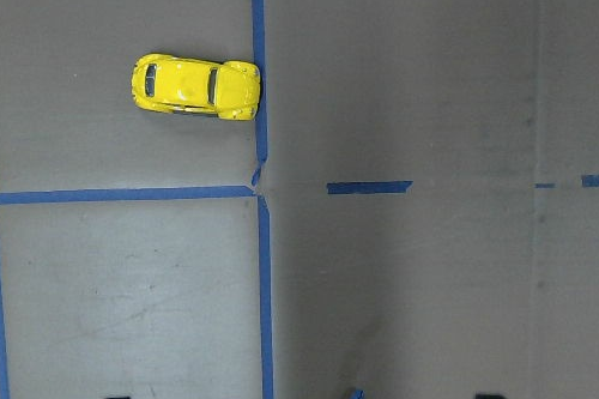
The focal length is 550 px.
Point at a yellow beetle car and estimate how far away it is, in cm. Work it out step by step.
Pixel: (170, 84)
Edge pixels: (132, 81), (259, 92)
Apparent size = sqrt((259 - 132)^2 + (92 - 81)^2) = 127 px
True size ≈ 10.4 cm
Depth = focal length * true size / apparent size = 550 * 10.4 / 127 = 45.0 cm
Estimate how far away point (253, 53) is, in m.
0.477
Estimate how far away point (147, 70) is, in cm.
44.9
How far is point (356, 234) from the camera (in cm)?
49.3
